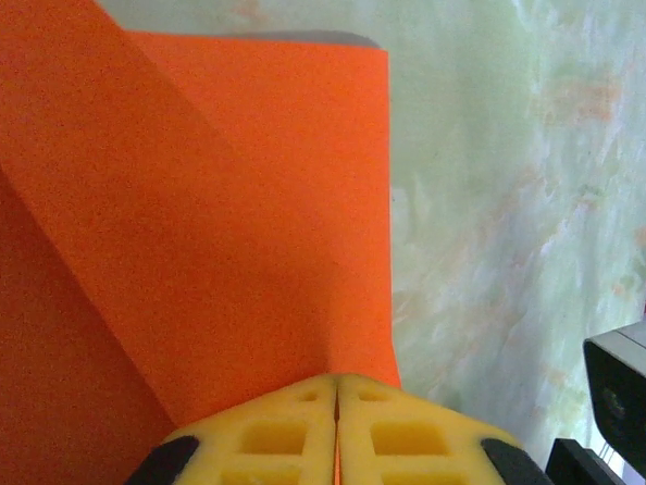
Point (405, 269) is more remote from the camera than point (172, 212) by 0.05 m.
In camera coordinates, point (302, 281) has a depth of 0.08 m.
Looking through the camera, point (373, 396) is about 0.08 m away.
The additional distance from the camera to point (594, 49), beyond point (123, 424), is 0.14 m.
